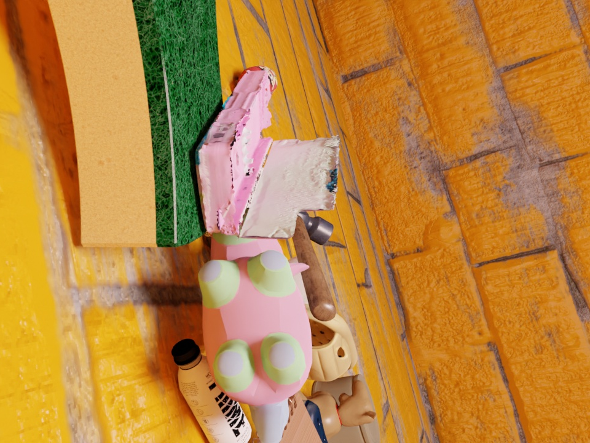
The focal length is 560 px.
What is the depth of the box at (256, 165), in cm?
52.4
